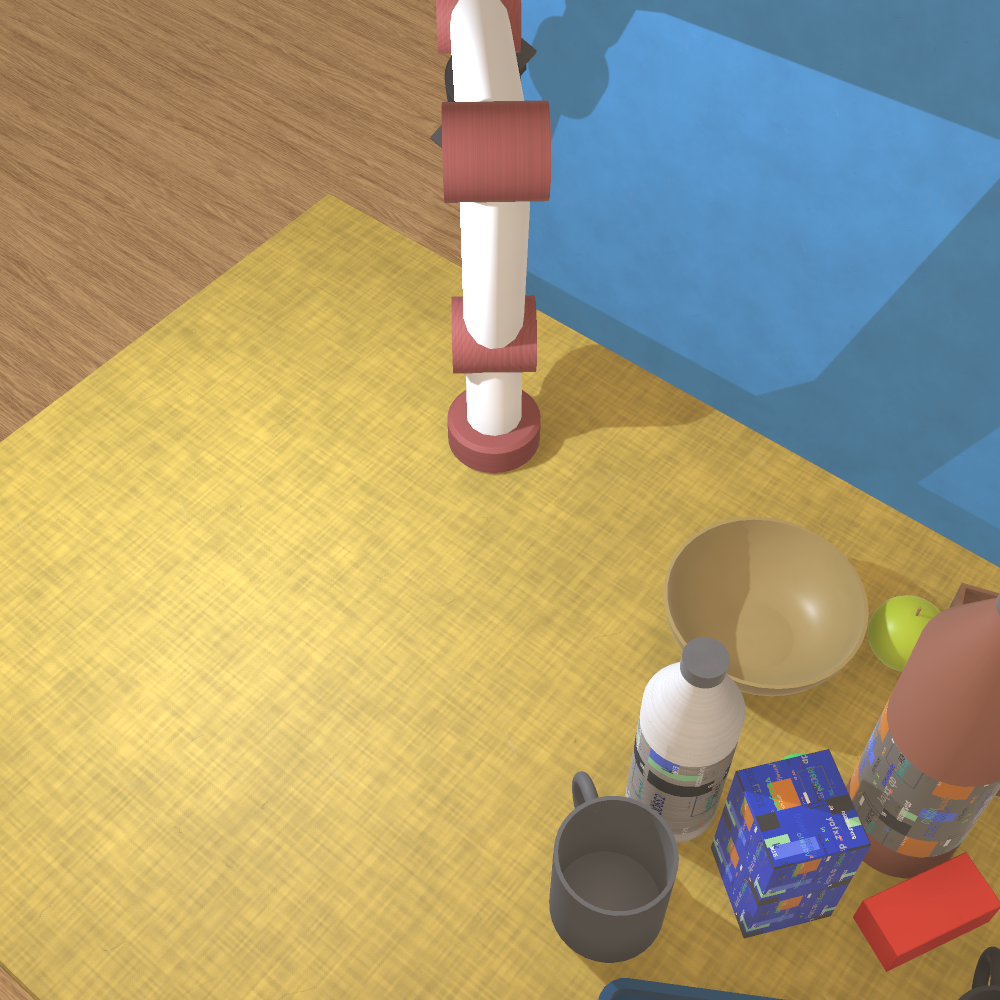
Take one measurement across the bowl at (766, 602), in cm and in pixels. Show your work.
Actual size: about 15.8 cm
Opposite edges: (683, 544), (848, 661)
Apparent size = sqrt((848 - 683)^2 + (661 - 544)^2) = 202 px
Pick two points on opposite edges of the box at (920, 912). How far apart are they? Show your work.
Actual size: about 9.2 cm
Opposite edges: (867, 939), (985, 881)
Apparent size = sqrt((985 - 867)^2 + (939 - 881)^2) = 131 px
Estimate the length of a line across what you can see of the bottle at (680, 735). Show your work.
Actual size: about 6.6 cm
Opposite edges: (638, 723), (734, 752)
Apparent size = sqrt((734 - 638)^2 + (752 - 723)^2) = 100 px
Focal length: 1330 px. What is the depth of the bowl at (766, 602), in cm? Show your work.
Distance from the camera = focal length * actual size / apparent size = 1330 * 15.8 / 202 = 104.0 cm
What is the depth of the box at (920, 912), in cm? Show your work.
Distance from the camera = focal length * actual size / apparent size = 1330 * 9.2 / 131 = 93.4 cm
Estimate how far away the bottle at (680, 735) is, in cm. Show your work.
Distance from the camera = focal length * actual size / apparent size = 1330 * 6.6 / 100 = 87.8 cm
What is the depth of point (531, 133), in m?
0.84
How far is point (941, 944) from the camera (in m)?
0.94
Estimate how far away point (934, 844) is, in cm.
91.6
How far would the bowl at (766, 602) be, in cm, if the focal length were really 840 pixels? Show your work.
Distance from the camera = focal length * actual size / apparent size = 840 * 15.8 / 202 = 65.7 cm
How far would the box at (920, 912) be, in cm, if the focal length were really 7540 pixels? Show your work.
Distance from the camera = focal length * actual size / apparent size = 7540 * 9.2 / 131 = 529.5 cm
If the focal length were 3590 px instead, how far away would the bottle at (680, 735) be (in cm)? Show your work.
Distance from the camera = focal length * actual size / apparent size = 3590 * 6.6 / 100 = 236.9 cm
